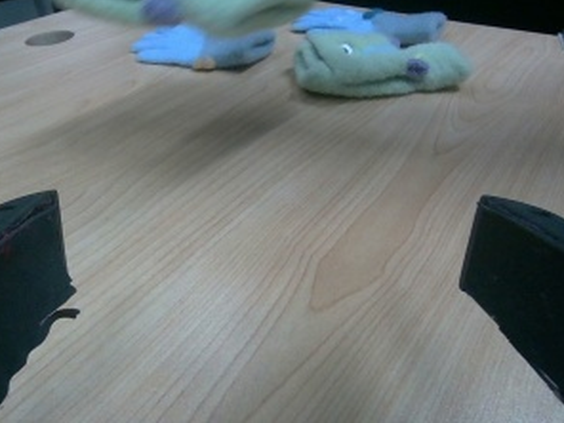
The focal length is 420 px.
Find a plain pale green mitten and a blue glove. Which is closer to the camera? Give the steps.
Plain pale green mitten: at (351, 65), depth: about 27.3 cm
Blue glove: at (178, 46), depth: about 36.0 cm
Depths: 27.3 < 36.0
Closer: plain pale green mitten
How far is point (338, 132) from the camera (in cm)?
24.9
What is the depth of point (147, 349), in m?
0.14
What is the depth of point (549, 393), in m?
0.12
